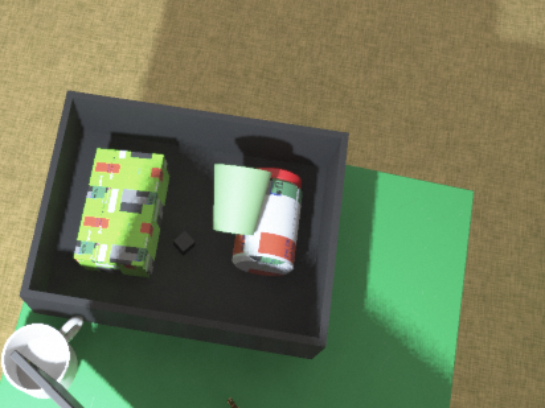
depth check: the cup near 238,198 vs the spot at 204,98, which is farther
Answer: I'd go with the spot at 204,98.
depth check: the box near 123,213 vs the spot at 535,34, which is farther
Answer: I'd go with the spot at 535,34.
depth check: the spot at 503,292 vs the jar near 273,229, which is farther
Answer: I'd go with the spot at 503,292.
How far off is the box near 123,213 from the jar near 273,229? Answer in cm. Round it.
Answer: Roughly 21 cm in a straight line.
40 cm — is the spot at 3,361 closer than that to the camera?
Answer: no
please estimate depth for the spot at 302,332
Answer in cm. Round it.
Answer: Somewhere near 118 cm.
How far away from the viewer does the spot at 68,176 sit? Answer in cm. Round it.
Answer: Roughly 118 cm.
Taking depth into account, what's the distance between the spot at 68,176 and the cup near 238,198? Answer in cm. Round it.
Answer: My estimate is 28 cm.
